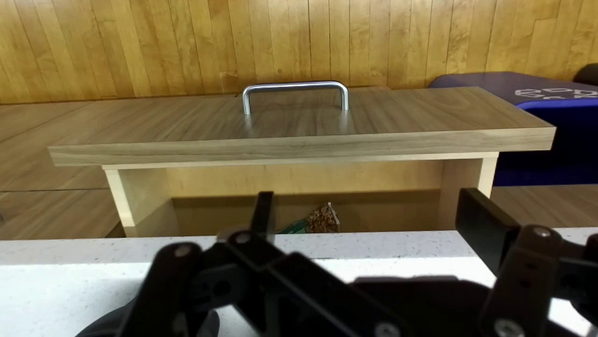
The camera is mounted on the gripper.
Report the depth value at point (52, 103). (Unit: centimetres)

103.1

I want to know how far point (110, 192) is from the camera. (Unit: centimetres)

47.8

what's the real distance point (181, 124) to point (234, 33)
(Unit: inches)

30.8

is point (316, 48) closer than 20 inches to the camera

No

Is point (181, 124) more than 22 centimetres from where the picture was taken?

Yes

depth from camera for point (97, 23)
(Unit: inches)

41.9

